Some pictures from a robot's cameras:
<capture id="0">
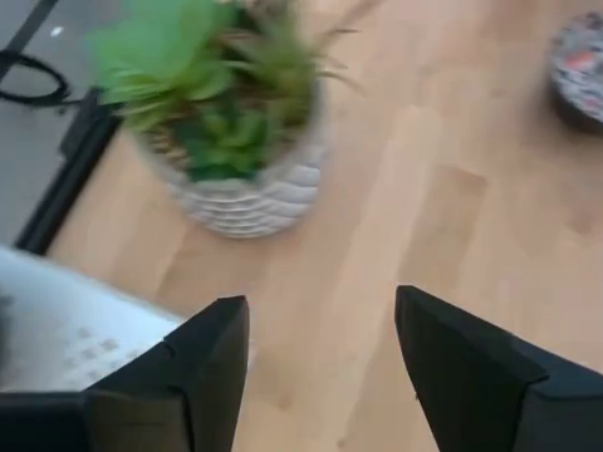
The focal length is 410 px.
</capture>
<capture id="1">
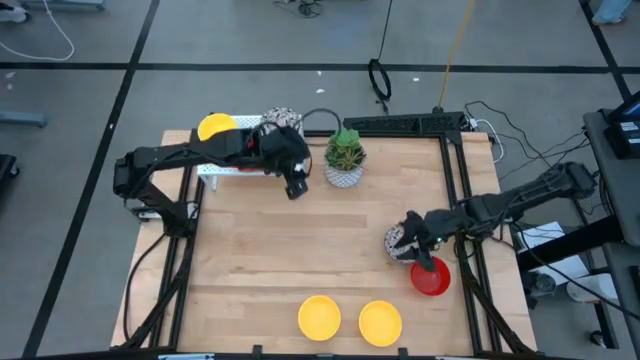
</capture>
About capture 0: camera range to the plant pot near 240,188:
9.6 in
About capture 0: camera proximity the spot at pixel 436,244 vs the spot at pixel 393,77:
the spot at pixel 436,244
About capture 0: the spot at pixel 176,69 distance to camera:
8.7 in
